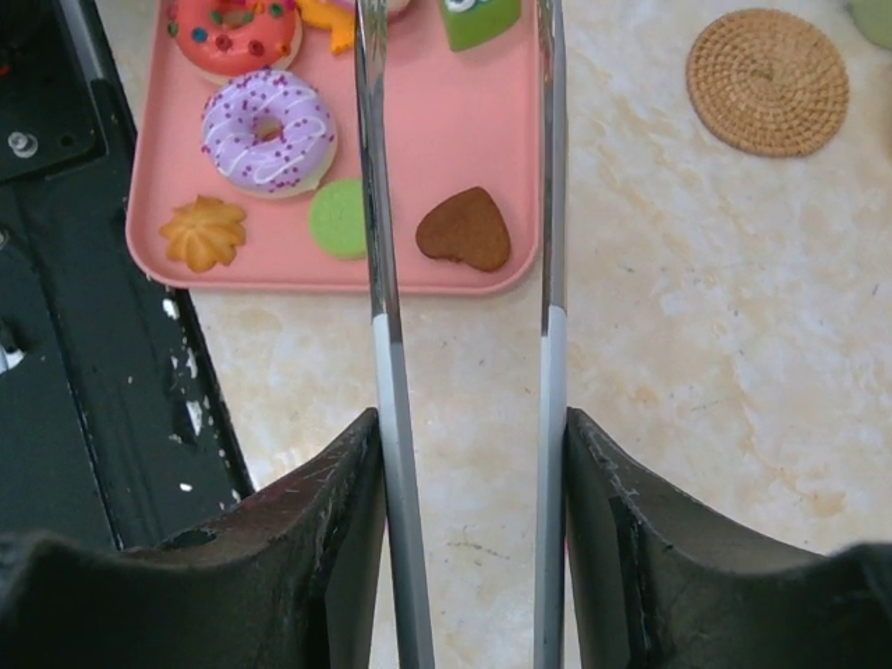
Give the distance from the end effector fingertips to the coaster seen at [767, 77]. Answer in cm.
Around 32.5 centimeters.
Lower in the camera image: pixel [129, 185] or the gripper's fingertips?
The gripper's fingertips.
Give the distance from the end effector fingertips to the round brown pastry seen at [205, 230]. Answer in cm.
Around 24.1 centimeters.
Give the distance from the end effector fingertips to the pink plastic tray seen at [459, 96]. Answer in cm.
Around 25.9 centimeters.
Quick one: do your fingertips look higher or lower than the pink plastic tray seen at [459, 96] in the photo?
Lower.
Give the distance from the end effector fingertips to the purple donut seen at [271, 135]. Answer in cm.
Around 25.9 centimeters.
